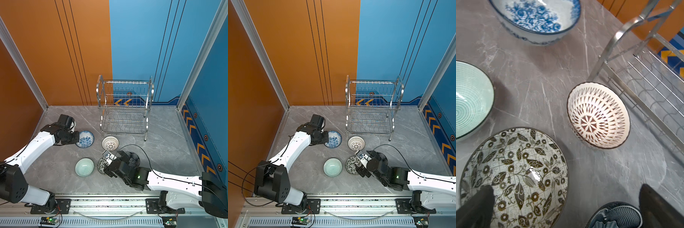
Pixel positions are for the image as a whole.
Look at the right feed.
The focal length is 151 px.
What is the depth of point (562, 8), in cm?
23.4
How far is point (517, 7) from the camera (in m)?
0.228
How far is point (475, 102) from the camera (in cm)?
23.7
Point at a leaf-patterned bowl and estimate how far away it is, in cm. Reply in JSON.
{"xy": [517, 183], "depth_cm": 21.4}
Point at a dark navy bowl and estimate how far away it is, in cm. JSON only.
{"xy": [615, 224], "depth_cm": 21.2}
